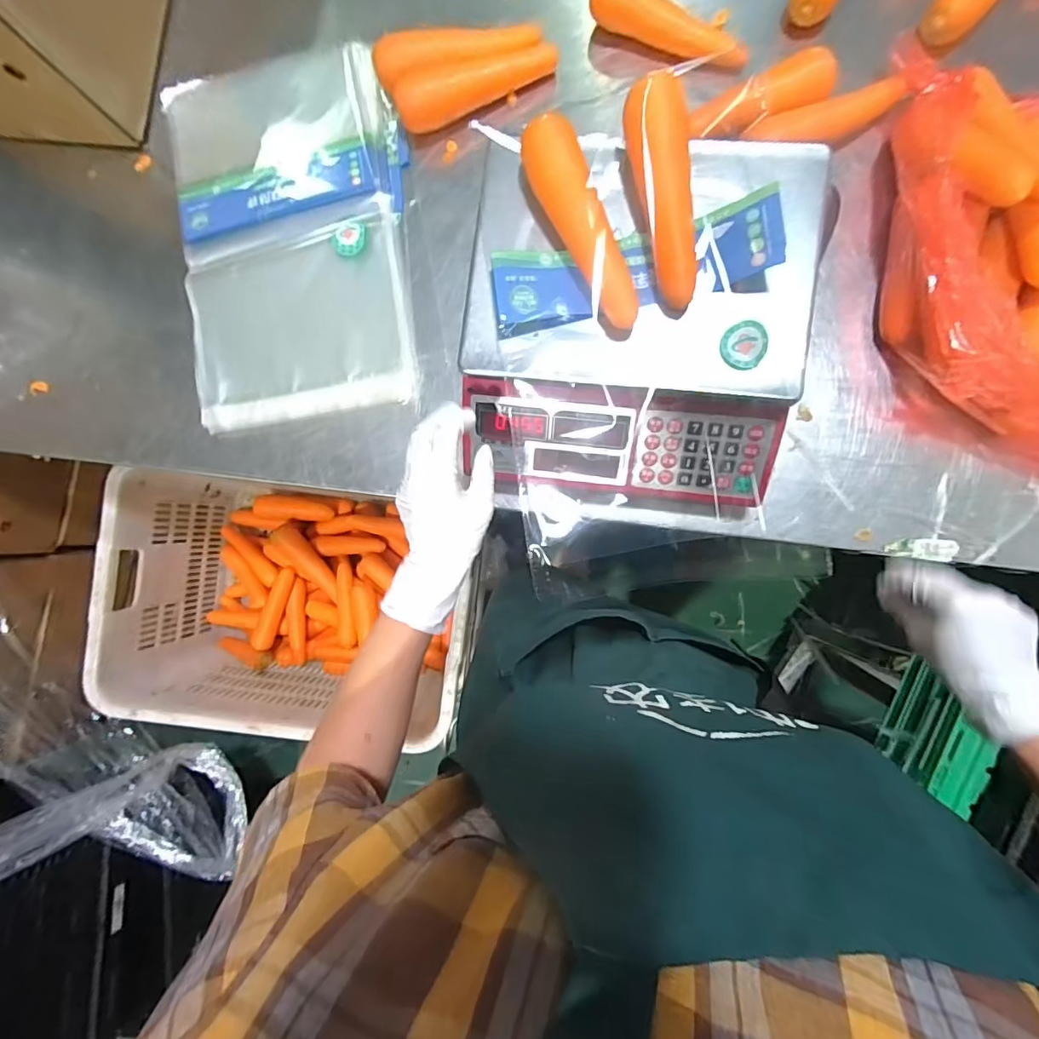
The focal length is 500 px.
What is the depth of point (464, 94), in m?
0.53
